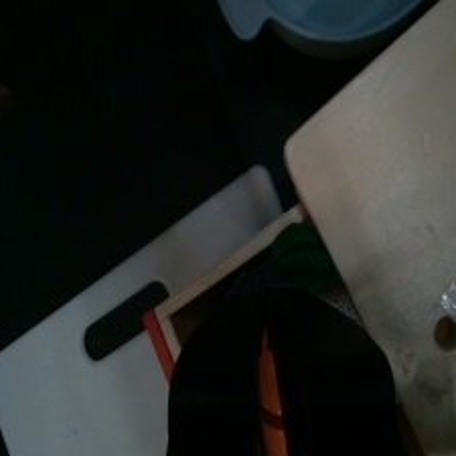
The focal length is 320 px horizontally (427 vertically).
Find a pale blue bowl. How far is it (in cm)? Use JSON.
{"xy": [321, 9], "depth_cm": 21.7}
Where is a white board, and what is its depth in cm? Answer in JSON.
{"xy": [108, 400], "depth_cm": 25.1}
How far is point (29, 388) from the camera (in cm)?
26.7
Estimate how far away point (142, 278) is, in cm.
24.4
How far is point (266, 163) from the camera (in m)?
0.224
